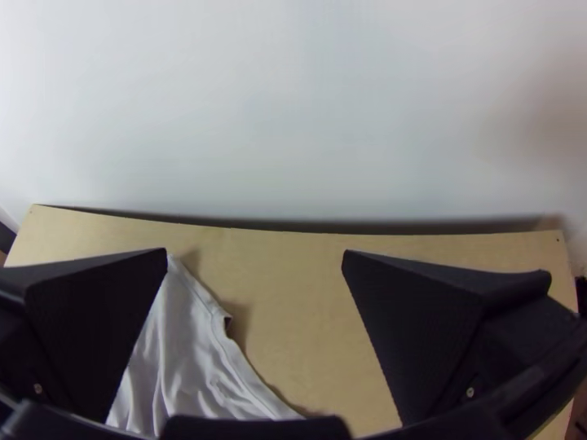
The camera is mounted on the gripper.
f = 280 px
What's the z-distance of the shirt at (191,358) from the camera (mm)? 315 mm
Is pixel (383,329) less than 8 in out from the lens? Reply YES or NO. YES
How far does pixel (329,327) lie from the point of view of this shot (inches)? 13.0 in
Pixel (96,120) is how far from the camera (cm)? 28.5 cm
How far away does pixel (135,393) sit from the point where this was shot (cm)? 27.6 cm
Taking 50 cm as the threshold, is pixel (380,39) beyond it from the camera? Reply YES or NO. NO
